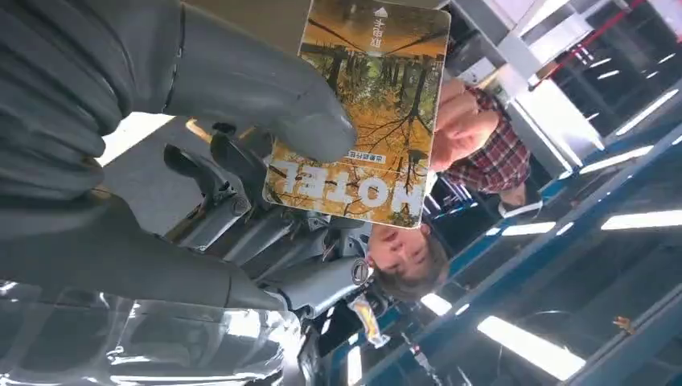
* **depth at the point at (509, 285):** 4.17 metres
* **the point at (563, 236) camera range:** 4.13 metres
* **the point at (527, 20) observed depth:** 0.58 metres
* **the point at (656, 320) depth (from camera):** 1.95 metres
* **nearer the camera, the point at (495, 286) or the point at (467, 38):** the point at (467, 38)
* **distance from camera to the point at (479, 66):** 2.85 metres
